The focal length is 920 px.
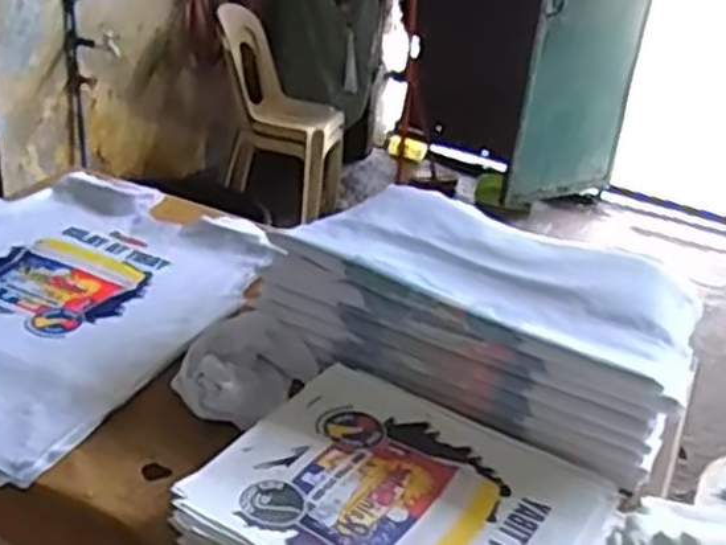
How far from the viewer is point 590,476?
3.643 feet

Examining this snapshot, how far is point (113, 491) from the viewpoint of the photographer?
3.442 feet

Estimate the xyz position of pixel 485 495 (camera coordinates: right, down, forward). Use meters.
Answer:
(0.139, 0.252, 1.053)

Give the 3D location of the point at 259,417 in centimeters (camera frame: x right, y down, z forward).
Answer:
(-13.0, 18.2, 115.6)

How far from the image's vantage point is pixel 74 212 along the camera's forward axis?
1.62 meters

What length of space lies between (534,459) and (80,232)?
34.28 inches

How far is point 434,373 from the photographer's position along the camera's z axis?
1.22 meters

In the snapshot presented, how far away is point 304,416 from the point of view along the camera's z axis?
3.766 ft

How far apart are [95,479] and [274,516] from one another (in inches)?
9.03

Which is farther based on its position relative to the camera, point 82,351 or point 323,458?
point 82,351

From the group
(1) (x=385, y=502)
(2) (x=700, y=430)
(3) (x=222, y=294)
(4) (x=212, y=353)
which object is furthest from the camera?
(2) (x=700, y=430)

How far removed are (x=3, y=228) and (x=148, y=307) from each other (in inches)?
14.00

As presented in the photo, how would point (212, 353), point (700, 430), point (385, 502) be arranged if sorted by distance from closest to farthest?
point (385, 502), point (212, 353), point (700, 430)

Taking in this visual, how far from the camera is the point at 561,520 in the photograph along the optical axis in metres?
1.03

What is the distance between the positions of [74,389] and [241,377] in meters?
0.21

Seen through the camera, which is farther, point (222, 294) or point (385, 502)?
point (222, 294)

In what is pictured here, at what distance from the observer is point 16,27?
269.4cm

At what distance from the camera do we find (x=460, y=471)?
1086mm

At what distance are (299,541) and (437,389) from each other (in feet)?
1.10

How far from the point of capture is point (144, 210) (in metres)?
1.64

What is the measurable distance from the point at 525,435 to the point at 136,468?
1.586 feet

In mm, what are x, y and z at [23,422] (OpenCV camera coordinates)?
(-413, 183, 1107)
